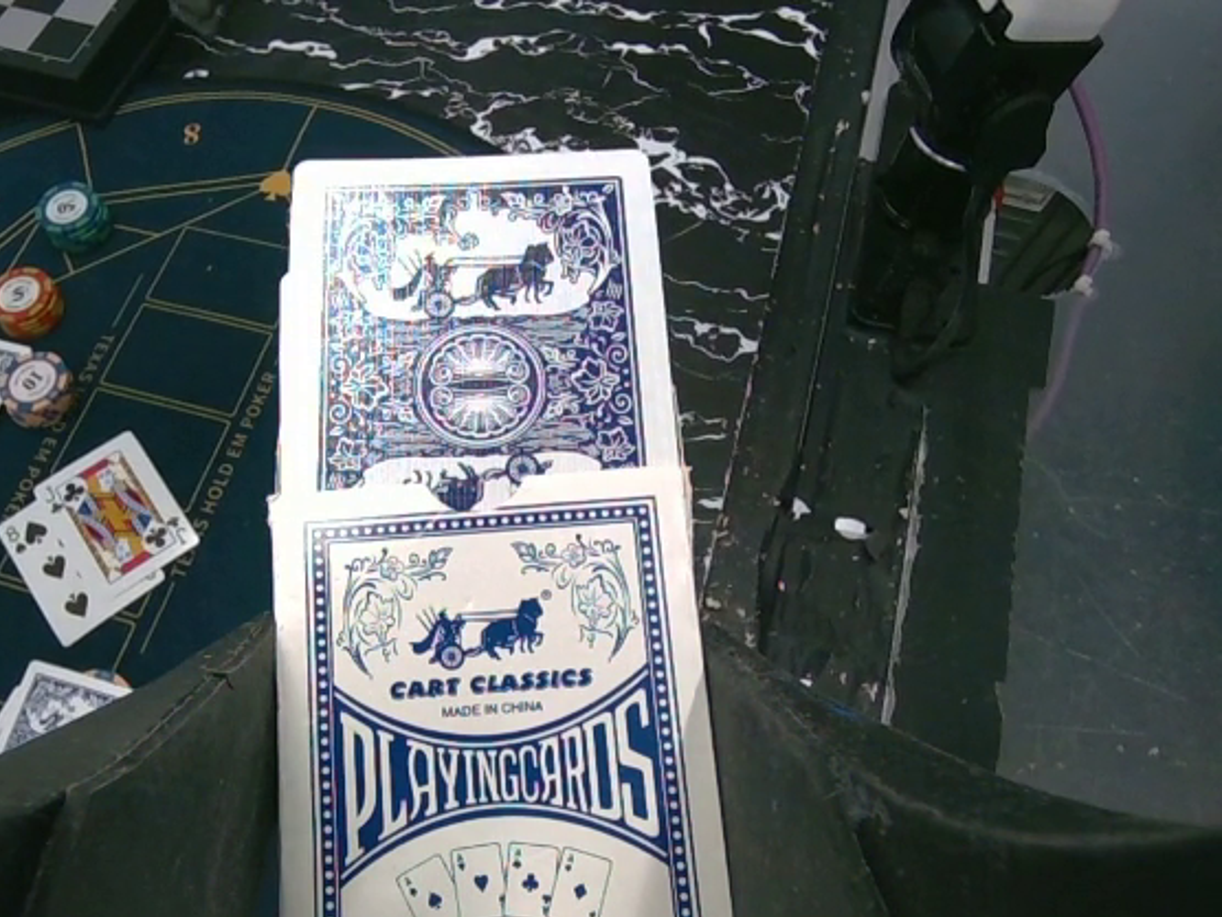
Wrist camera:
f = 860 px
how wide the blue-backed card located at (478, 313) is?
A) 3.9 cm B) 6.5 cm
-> B) 6.5 cm
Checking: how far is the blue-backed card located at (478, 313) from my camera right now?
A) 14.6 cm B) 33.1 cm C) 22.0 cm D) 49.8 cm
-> A) 14.6 cm
